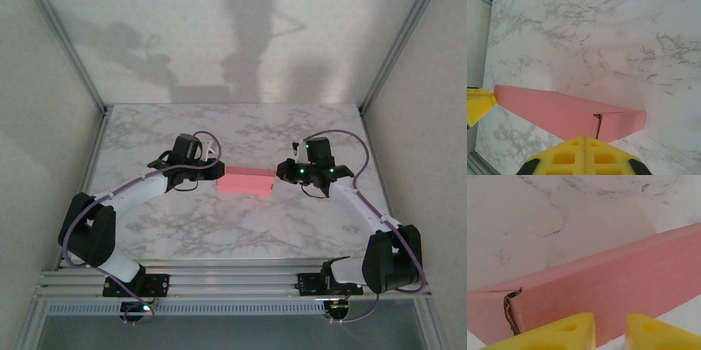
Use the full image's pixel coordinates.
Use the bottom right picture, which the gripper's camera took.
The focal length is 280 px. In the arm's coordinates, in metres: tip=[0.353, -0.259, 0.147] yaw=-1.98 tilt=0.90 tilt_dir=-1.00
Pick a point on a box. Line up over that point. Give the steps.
Box: pixel (665, 267)
Spot straight below the gripper: (603, 326)
Offset right in the picture ≈ 0.031 m
Offset up in the picture ≈ 0.022 m
Picture right, in the arm's axes = (cos(yaw), sin(yaw)) = (cos(-1.98), sin(-1.98)) = (-0.398, -0.917)
Picture up, in the arm's axes = (-sin(yaw), cos(yaw)) = (0.917, -0.398)
Move = offset right × picture right + offset up × picture up = 0.031 × (-0.398, -0.917) + 0.022 × (0.917, -0.398) = (0.008, -0.037) m
Goal = tip + move = (0.353, -0.259) + (0.008, -0.037) = (0.361, -0.296) m
Distance to move = √(0.008² + (-0.037)²) = 0.038 m
Lined up to begin with (within 0.02 m)? 0.038 ≥ 0.02, so no
